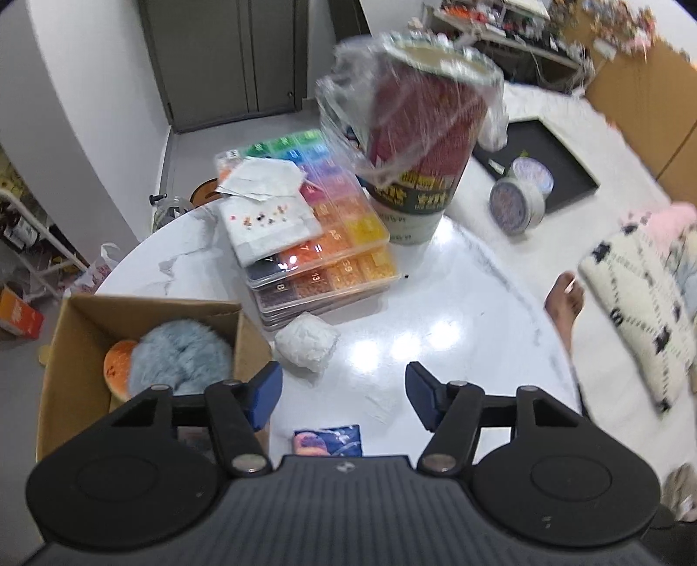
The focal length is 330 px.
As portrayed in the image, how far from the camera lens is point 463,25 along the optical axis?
39.41 inches

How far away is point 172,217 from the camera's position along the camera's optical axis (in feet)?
3.436

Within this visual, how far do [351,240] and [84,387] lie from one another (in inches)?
10.44

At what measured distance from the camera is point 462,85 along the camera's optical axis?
178 millimetres

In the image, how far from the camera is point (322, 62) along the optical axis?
1.405m

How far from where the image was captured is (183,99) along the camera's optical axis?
1358 millimetres

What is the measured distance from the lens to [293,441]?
0.231 metres

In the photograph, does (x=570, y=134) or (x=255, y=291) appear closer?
(x=255, y=291)

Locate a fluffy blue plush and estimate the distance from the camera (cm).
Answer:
(179, 362), 18.9 cm

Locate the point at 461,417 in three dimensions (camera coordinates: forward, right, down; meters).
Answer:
(0.079, 0.032, 0.034)

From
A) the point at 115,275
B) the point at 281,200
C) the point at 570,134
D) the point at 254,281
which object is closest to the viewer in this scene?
the point at 254,281

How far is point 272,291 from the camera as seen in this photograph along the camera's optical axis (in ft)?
0.867

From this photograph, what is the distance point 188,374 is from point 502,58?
211.0 centimetres

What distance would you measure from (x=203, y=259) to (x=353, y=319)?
0.173m

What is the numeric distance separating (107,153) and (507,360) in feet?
3.649

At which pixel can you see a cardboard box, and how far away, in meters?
[79,322], 0.195 meters

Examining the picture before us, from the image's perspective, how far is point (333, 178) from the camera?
311mm

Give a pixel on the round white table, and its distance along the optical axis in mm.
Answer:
(436, 314), 313 mm

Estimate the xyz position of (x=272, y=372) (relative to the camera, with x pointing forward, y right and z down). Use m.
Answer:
(0.131, -0.030, 0.034)

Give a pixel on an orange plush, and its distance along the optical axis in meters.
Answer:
(116, 368), 0.216 meters

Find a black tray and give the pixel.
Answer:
(545,166)
